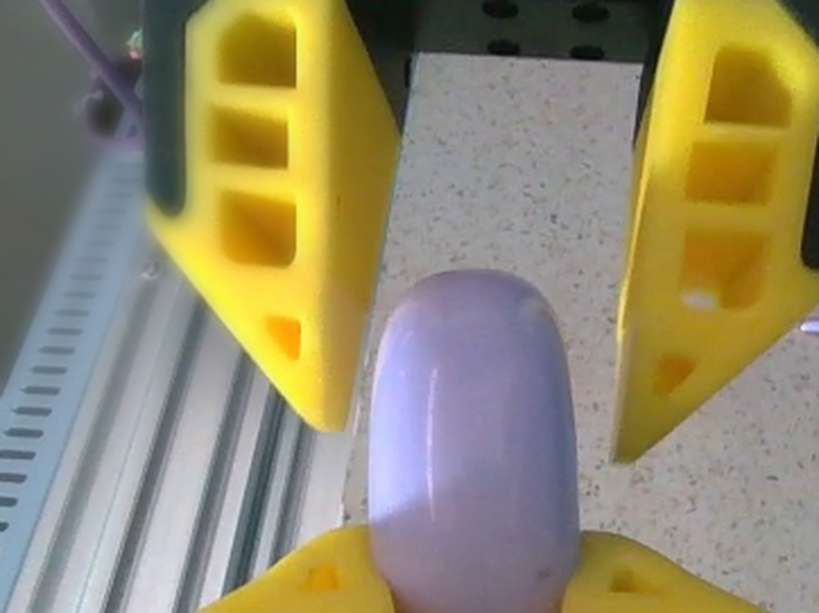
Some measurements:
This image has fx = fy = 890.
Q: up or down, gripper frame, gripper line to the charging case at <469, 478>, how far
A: 21 millimeters up.
